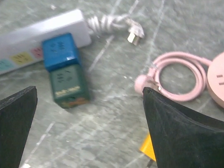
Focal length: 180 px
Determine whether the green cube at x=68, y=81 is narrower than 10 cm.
yes
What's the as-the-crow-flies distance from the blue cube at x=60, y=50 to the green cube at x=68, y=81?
5.6 cm
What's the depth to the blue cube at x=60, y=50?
30.7 cm
